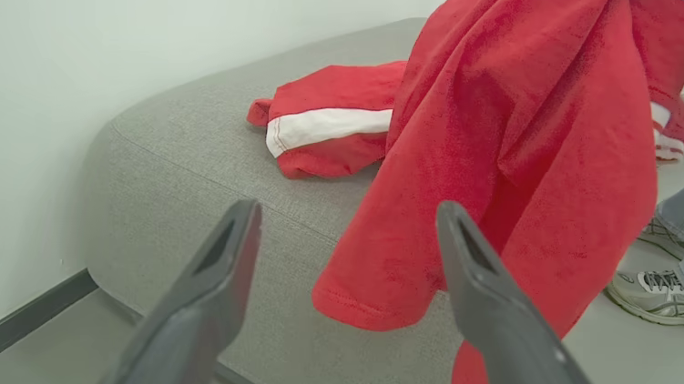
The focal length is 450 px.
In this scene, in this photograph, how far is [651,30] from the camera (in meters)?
0.236

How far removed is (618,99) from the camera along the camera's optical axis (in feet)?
0.724

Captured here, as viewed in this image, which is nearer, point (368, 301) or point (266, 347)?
point (368, 301)

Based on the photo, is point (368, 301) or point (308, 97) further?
point (308, 97)

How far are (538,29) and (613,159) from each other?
0.080 m

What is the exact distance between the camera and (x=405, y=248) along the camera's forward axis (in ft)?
0.976

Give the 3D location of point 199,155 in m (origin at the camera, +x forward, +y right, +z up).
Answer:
(0.475, -0.152, 0.039)

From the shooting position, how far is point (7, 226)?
547 mm

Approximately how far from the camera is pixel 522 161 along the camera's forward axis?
0.844 ft

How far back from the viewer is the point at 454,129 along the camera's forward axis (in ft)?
0.886

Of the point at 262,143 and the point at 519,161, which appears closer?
the point at 519,161

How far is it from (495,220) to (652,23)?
14.0cm

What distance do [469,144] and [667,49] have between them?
0.382 ft

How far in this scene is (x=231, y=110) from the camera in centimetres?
53.4

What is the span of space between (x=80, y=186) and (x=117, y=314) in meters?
0.248

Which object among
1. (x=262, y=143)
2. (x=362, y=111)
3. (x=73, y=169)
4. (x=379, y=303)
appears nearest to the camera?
(x=379, y=303)

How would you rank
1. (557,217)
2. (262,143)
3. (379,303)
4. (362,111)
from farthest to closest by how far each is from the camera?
(262,143) → (362,111) → (379,303) → (557,217)

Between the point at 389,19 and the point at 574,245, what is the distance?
3.857ft

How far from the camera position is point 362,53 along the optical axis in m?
0.841

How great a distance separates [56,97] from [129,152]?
5.45 inches

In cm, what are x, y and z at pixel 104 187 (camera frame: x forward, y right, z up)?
(50.3, -27.1, 0.5)

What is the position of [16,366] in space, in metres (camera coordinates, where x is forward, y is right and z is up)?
(0.585, -0.445, -0.239)

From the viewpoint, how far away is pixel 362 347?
0.409 metres
